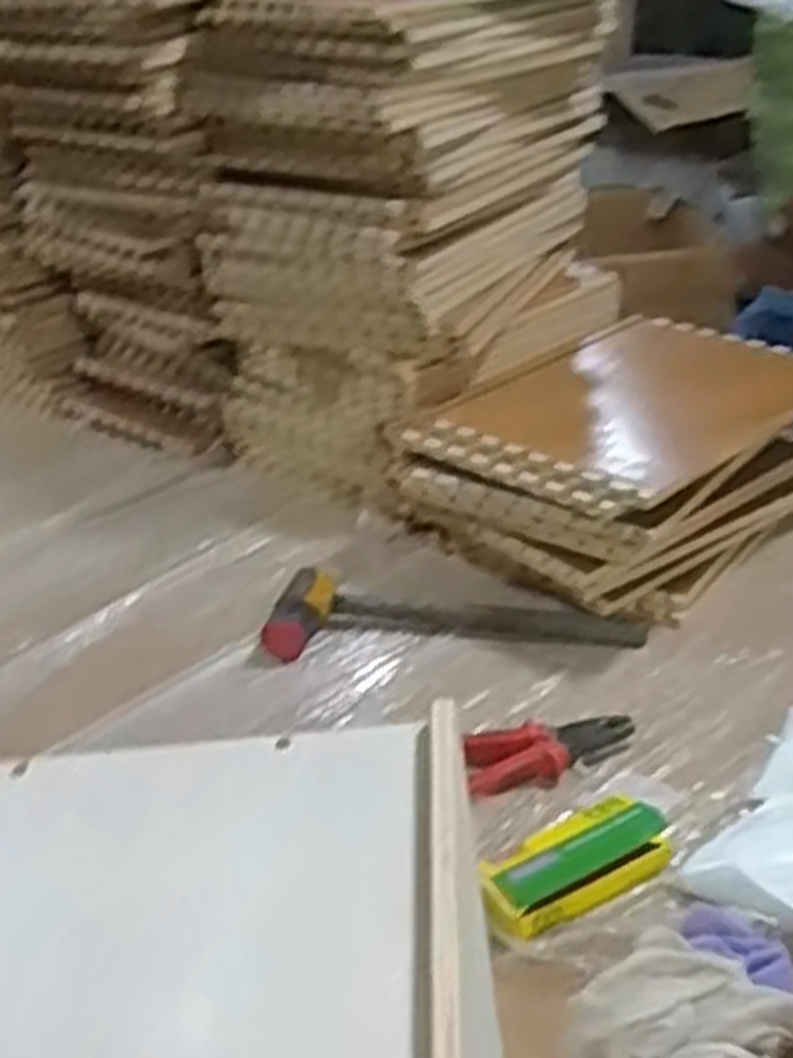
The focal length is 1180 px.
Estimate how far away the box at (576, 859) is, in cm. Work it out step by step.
Edges: (487, 912), (667, 821)
Physical size across the view ≈ 13.6 cm
Apparent size = √((667 − 487)² + (912 − 821)²) = 202 px
Distance from the camera = focal length × physical size / apparent size = 1180 × 13.6 / 202 = 79.4 cm
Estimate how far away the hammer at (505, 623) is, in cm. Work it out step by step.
Edges: (260, 638), (643, 623)
Physical size across the view ≈ 34.5 cm
Apparent size = √((643 − 260)² + (638 − 623)²) = 383 px
Distance from the camera = focal length × physical size / apparent size = 1180 × 34.5 / 383 = 106.3 cm
